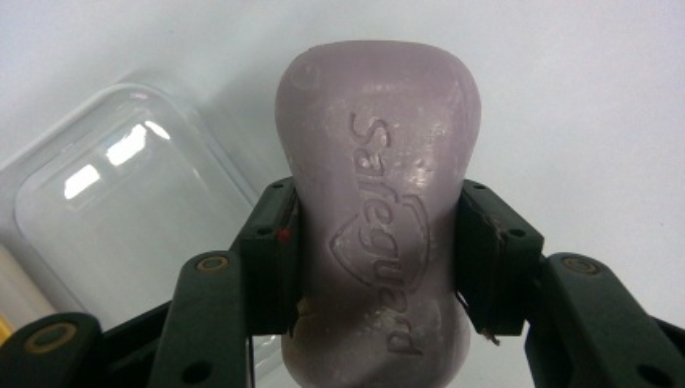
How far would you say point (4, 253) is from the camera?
0.146 meters

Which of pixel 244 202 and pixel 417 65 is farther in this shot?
pixel 244 202

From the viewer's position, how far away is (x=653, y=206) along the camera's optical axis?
0.560 ft

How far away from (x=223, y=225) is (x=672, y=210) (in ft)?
0.713

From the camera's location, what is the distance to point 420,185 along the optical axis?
0.238ft

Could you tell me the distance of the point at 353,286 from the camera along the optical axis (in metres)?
0.077

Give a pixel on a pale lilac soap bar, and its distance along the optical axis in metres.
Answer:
(378, 235), 0.074 metres

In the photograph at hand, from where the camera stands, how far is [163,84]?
0.502 feet

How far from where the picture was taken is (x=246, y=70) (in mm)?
155

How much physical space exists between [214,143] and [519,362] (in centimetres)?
18.2

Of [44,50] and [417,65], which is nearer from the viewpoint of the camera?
[417,65]

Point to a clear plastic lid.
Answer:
[130, 210]

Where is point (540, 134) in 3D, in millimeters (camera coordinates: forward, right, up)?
(164, 93, 28)

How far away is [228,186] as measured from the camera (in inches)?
6.24

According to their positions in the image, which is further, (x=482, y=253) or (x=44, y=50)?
(x=44, y=50)

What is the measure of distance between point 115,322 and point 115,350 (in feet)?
0.406

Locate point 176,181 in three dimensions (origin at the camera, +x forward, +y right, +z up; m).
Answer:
(0.157, -0.074, 0.006)

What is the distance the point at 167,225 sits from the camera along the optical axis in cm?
15.8

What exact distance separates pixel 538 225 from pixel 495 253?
0.119 meters
